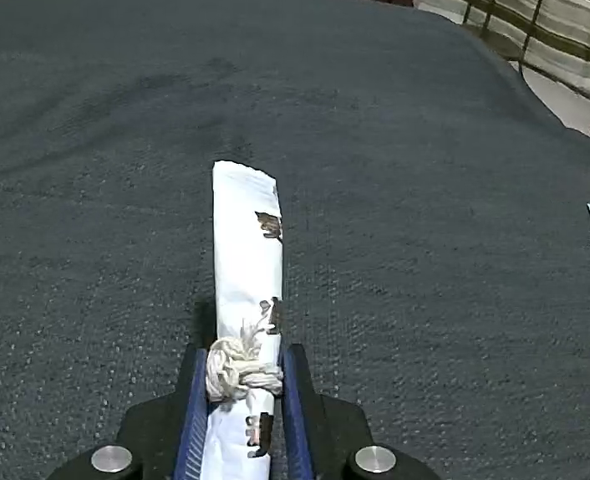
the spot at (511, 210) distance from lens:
0.24 m
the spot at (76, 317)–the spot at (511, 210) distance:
0.20 m
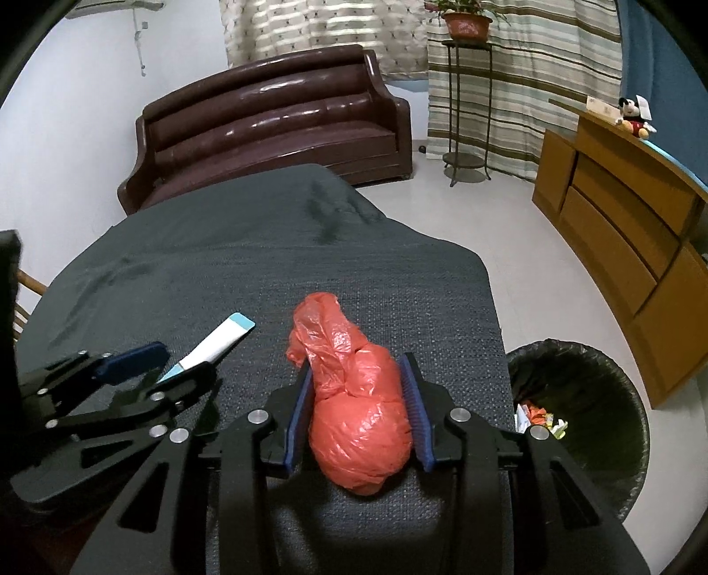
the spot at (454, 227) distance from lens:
1.19 m
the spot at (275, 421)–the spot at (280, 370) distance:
0.07 m
